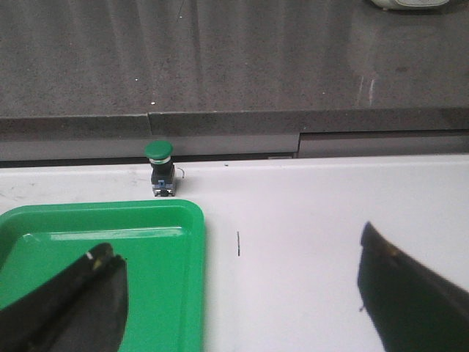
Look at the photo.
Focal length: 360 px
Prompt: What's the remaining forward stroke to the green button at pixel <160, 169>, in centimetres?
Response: 36.0

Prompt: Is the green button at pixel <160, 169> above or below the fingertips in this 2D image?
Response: above

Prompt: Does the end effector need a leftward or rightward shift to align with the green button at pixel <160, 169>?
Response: left

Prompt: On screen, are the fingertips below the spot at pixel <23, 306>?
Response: no

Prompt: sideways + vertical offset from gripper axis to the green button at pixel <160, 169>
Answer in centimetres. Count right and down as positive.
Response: [-10.3, 10.3]

